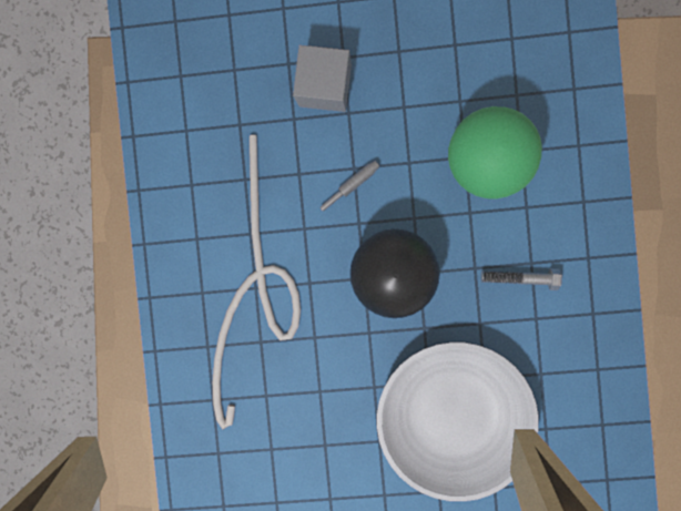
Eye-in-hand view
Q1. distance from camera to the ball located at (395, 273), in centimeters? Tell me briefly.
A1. The camera sees the ball located at (395, 273) at a depth of 34.6cm.

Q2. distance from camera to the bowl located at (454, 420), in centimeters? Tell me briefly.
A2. The camera sees the bowl located at (454, 420) at a depth of 39.8cm.

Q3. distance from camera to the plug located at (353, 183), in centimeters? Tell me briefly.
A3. The camera sees the plug located at (353, 183) at a depth of 39.5cm.

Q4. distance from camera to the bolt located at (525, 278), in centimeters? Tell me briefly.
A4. The camera sees the bolt located at (525, 278) at a depth of 38.7cm.

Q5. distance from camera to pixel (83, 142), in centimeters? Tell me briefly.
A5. The camera sees pixel (83, 142) at a depth of 103.3cm.

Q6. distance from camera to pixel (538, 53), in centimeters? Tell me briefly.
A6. The camera sees pixel (538, 53) at a depth of 39.3cm.

